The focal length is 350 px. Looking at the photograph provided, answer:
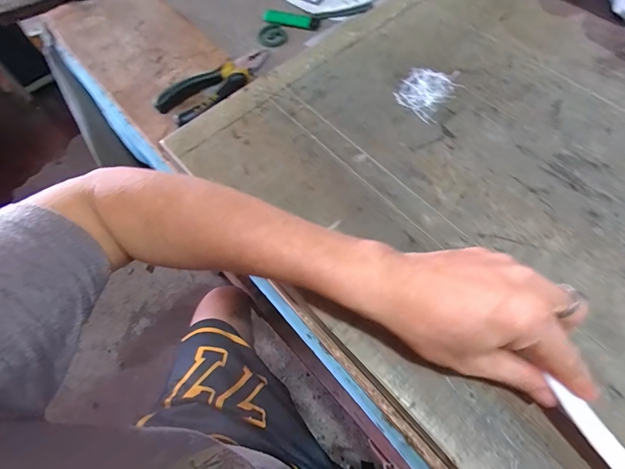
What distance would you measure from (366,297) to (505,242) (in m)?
0.169

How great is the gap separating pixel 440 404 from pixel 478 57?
15.03 inches

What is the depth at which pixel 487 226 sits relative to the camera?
1.053 ft

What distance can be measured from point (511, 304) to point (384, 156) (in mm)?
205

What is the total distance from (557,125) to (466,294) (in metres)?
0.274

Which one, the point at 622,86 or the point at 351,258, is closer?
the point at 351,258

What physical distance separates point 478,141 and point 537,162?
0.190 feet

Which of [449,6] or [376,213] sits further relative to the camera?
[449,6]

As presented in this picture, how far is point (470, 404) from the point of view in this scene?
0.844 feet

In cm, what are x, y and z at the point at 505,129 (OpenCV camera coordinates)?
(20.2, -11.0, 37.0)

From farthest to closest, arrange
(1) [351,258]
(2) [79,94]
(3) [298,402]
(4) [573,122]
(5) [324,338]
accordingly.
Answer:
(3) [298,402]
(2) [79,94]
(4) [573,122]
(5) [324,338]
(1) [351,258]

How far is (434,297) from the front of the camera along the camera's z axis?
21.4 cm

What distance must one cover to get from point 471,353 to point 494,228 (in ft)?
0.492

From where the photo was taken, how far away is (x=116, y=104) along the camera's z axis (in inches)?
18.79

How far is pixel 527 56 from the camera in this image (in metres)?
0.417

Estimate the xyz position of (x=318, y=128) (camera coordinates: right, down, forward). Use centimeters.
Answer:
(0.7, -11.4, 38.2)

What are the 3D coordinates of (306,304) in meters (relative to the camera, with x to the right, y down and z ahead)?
(-0.005, 0.060, 0.302)

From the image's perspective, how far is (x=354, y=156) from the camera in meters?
0.363

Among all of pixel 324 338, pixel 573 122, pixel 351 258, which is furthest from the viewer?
pixel 573 122

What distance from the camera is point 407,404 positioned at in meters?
0.261

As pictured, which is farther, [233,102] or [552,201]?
[233,102]

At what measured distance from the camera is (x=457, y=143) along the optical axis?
0.366 m

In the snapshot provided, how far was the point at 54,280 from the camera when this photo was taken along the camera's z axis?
223mm
